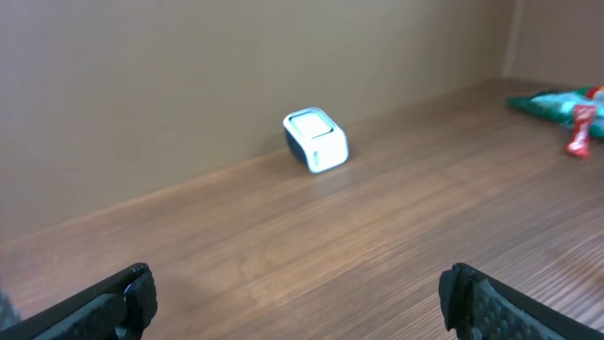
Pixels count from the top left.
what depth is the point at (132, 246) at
480 mm

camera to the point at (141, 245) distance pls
480 mm

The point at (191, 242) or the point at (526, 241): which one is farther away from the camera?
the point at (191, 242)

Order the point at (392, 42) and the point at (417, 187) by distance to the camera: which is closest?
the point at (417, 187)

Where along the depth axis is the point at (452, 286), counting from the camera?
93 mm

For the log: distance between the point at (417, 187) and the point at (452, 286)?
442 mm

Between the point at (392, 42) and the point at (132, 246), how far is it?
698 mm

